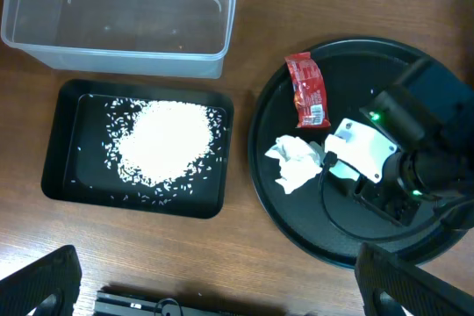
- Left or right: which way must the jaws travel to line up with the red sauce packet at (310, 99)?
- Measured against the claw, the red sauce packet at (310, 99) lies right.
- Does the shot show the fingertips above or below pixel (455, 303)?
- In the shot, the fingertips are above pixel (455, 303).
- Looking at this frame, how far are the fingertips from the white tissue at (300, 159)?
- Measured from the fingertips, the white tissue at (300, 159) is 14.0 in away.
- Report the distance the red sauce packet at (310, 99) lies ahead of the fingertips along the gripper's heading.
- In the pointing direction, the distance still to close between the jaws and the red sauce packet at (310, 99) is 14.0 in.
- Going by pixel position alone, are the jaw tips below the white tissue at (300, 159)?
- Yes.
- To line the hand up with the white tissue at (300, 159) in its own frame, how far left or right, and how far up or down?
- The sideways and vertical offset from the gripper's axis to the white tissue at (300, 159) is 4.7 in to the right and 4.6 in down.
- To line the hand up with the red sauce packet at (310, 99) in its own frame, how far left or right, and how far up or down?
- The alignment correction needed for the red sauce packet at (310, 99) in gripper coordinates is 5.3 in to the right and 1.5 in down.
